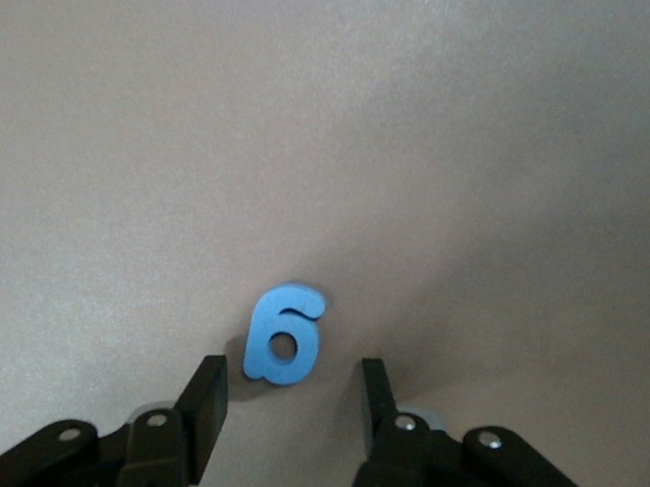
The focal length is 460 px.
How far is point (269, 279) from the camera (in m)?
0.158
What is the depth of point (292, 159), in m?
0.156
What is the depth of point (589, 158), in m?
0.151
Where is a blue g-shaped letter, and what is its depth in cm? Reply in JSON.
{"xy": [289, 308], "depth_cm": 15.4}
